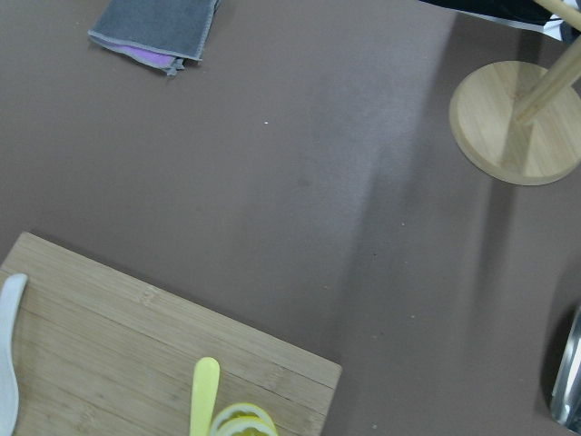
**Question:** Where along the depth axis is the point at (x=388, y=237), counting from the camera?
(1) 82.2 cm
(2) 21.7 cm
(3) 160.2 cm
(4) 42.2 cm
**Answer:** 4

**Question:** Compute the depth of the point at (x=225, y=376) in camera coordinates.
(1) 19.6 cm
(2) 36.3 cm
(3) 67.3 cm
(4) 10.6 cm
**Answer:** 2

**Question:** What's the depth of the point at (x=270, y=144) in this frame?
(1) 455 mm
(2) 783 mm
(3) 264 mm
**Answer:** 1

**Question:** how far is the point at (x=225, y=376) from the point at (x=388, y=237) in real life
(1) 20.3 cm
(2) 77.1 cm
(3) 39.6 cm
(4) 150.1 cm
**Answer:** 1

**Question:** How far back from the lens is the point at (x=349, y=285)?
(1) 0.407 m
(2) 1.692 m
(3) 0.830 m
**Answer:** 1

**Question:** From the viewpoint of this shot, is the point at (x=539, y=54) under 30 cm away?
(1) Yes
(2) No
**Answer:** 2

